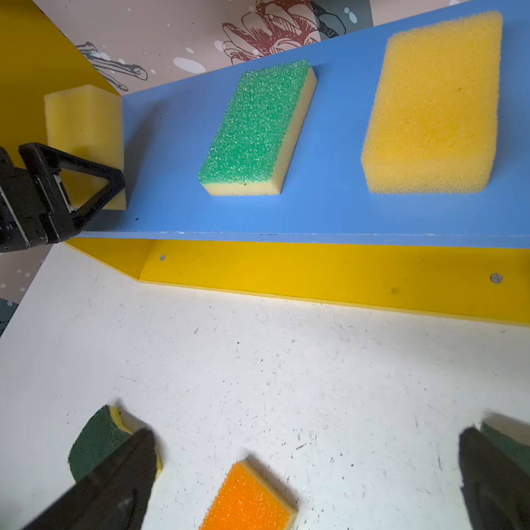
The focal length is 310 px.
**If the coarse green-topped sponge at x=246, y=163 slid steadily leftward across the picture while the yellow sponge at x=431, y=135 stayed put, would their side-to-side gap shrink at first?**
No

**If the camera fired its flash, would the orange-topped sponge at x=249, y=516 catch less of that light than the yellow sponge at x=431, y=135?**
Yes

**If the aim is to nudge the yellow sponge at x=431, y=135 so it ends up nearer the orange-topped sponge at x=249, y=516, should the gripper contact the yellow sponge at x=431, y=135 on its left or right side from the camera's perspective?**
Right

